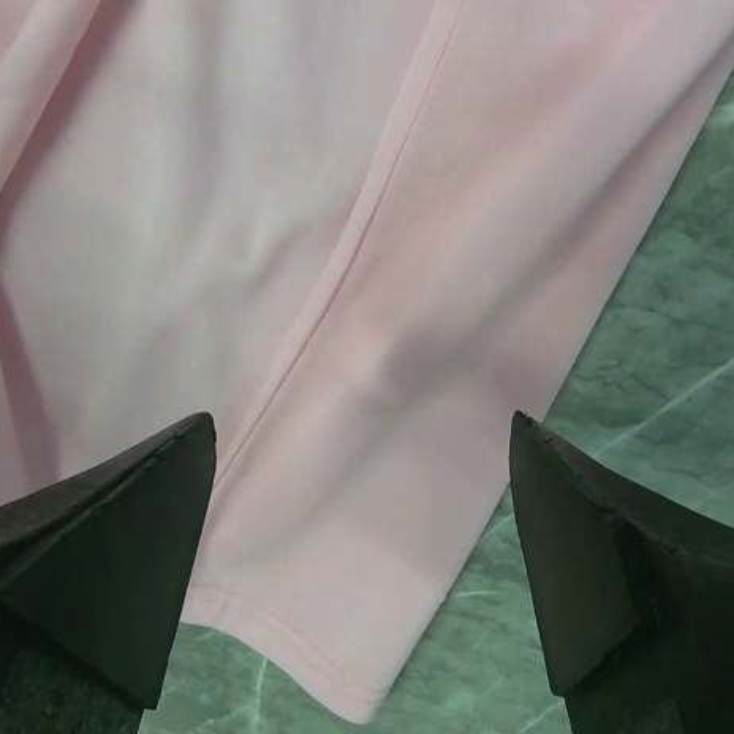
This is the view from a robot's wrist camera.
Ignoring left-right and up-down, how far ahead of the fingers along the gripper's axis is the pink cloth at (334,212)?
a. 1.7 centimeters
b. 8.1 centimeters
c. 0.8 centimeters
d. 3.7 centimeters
b
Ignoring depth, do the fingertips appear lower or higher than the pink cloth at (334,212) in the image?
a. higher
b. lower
b
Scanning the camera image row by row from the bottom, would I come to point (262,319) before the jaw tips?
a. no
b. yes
a
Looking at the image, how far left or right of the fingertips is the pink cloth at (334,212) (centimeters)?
Left: 1.0 centimeters
